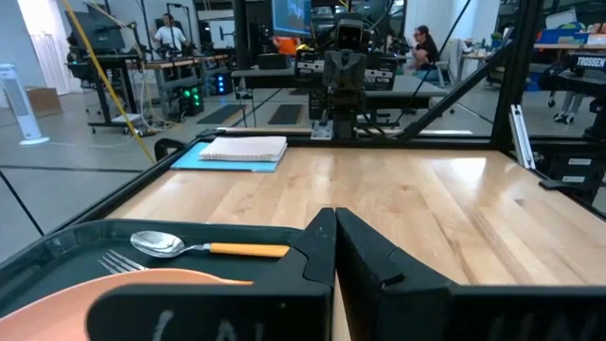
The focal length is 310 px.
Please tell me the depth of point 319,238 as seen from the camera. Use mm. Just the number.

81

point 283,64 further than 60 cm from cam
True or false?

True.

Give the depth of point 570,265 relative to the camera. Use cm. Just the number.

35

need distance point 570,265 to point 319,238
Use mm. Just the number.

414

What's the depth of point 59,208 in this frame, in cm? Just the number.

230

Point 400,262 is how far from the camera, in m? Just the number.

0.07

